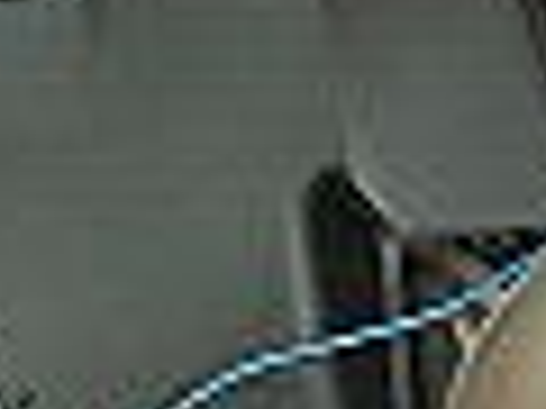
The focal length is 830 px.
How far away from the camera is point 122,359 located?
1.380 feet

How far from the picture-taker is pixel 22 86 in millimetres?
448

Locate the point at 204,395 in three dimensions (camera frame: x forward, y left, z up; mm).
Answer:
(419, 35, -98)

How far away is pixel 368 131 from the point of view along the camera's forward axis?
1.645 feet

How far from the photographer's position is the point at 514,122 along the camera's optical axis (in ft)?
1.802

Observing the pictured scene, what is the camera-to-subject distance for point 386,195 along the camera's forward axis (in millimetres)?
489

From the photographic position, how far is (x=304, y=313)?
442 millimetres

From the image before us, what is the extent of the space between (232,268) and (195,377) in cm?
6.1

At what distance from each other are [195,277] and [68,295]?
0.066 m

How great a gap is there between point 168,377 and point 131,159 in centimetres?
11.9

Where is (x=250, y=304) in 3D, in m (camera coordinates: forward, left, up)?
(0.439, 0.012, -0.053)

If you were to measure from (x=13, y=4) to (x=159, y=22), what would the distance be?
80 millimetres

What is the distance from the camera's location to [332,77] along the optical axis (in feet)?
1.640

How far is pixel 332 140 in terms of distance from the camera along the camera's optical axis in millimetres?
482

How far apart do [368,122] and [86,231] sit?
0.183 m

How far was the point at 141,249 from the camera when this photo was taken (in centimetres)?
43.8

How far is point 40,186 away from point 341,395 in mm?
192

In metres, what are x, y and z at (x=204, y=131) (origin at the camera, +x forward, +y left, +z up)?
(0.462, 0.038, 0.041)
